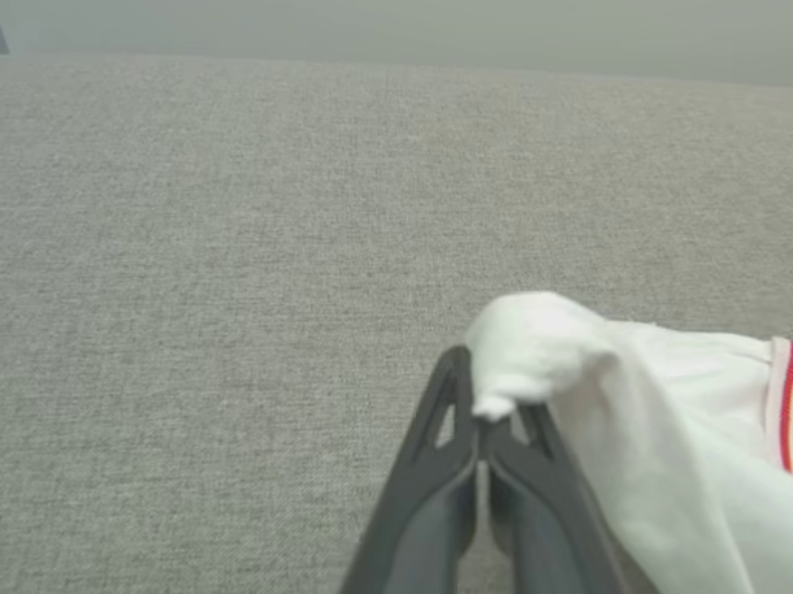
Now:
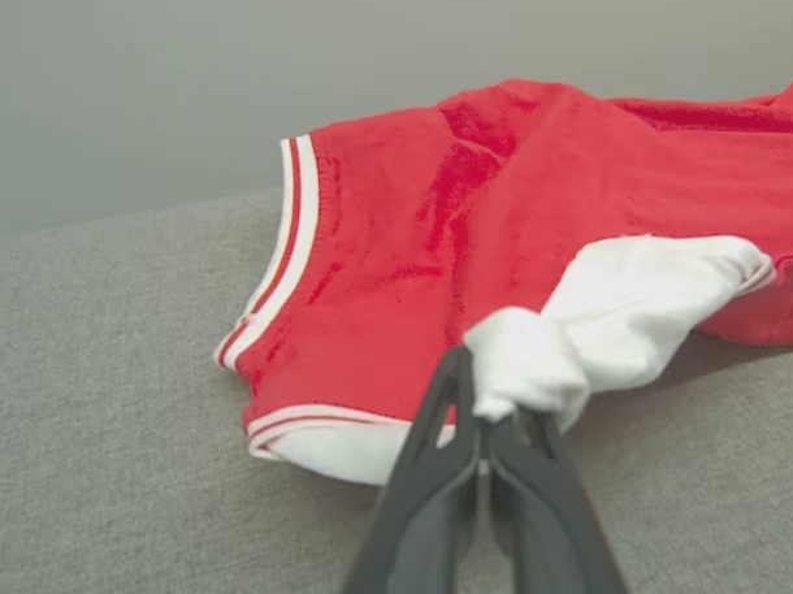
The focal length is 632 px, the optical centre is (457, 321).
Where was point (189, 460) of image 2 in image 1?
[204, 225]
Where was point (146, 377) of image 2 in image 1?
[184, 162]
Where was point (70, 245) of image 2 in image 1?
[145, 62]
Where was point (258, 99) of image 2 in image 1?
[345, 0]
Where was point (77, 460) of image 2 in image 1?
[108, 207]
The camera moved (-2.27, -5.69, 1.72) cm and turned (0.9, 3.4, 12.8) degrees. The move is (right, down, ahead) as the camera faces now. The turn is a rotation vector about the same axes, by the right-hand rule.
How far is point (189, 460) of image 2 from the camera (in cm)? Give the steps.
In image 1: (204, 225)
Lens distortion: small
Without the rotation = (204, 225) rotated by (-0.9, -3.4, -12.8) degrees = (146, 297)
Parallax in y = 297 - 460 = -163 px
Pixels from centre = 297 - 321 = -24 px
Depth = (focal length × move down - pixels from centre × move ahead) / parallax = (632 × (-5.69) - (-24) × 1.72) / (-163) = (-3596.08 - (-41.28)) / (-163) = -3554.8 / (-163) = 21.8 cm
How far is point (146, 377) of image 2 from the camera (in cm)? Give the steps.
In image 1: (184, 162)
Lens distortion: small
Without the rotation = (184, 162) rotated by (-0.9, -3.4, -12.8) degrees = (111, 238)
Parallax in y = 238 - 377 = -139 px
Pixels from centre = 238 - 321 = -83 px
Depth = (focal length × move down - pixels from centre × move ahead) / parallax = (632 × (-5.69) - (-83) × 1.72) / (-139) = (-3596.08 - (-142.76)) / (-139) = -3453.32 / (-139) = 24.8 cm
